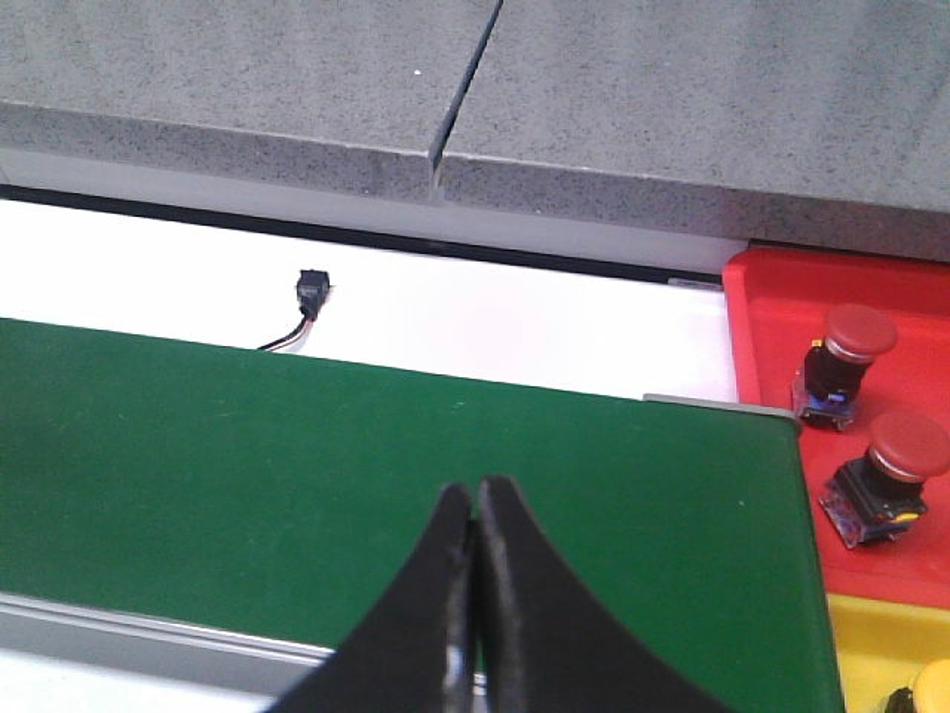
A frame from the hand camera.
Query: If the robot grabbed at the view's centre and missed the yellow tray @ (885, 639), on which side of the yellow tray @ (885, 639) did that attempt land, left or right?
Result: Left.
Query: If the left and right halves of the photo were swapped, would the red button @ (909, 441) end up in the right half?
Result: No.
